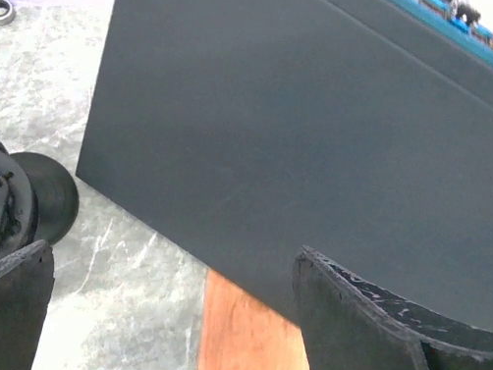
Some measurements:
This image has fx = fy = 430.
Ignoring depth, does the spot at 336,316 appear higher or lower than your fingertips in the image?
lower
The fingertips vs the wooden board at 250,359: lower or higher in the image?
higher
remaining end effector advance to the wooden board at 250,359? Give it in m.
0.067
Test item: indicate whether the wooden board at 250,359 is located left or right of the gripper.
right
